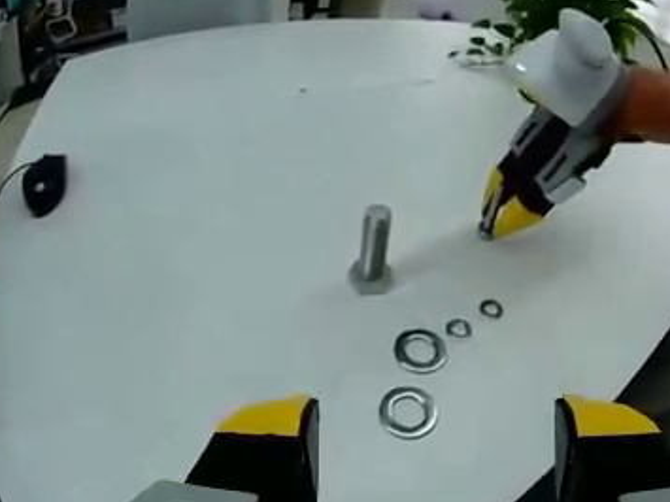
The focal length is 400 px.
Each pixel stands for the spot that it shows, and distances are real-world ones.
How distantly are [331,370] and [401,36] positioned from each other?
3.351 feet

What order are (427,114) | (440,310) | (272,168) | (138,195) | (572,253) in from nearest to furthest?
(440,310), (572,253), (138,195), (272,168), (427,114)

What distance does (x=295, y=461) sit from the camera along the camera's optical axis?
0.08 m

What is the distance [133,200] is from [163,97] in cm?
29.8

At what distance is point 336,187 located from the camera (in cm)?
41.2

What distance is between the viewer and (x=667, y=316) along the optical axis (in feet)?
0.93

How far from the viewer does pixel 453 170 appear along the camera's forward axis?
452mm

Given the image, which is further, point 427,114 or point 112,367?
point 427,114

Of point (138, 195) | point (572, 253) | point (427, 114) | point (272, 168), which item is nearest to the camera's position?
point (572, 253)

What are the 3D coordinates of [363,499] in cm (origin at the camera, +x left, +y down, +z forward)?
(-0.9, 13.9, 19.4)

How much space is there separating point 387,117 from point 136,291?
0.42 metres

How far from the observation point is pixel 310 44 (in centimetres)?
86.3

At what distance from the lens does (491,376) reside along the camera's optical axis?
252mm

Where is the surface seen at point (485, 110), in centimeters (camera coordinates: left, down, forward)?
(-25.1, -24.1, 61.5)

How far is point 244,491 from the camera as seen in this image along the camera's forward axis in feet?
0.24

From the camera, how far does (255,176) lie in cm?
42.4

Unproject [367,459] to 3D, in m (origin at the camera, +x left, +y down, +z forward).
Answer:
(-0.013, 0.122, 0.212)

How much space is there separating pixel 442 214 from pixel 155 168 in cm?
32.8

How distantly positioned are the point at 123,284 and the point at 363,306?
0.658 ft

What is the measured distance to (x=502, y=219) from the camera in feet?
1.07

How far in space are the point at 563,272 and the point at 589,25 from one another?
226mm

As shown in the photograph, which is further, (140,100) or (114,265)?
(140,100)

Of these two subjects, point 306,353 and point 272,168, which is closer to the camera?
point 306,353
